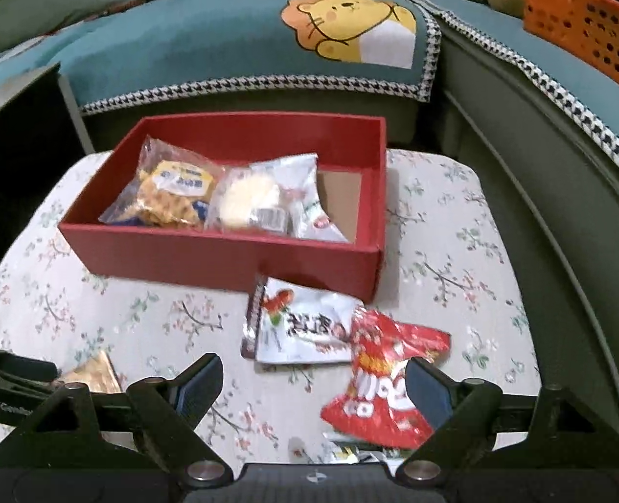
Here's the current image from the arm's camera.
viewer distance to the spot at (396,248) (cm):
33.0
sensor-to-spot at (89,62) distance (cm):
53.3
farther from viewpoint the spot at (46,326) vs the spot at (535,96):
spot at (535,96)
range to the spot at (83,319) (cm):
29.1
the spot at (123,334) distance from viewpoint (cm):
28.0
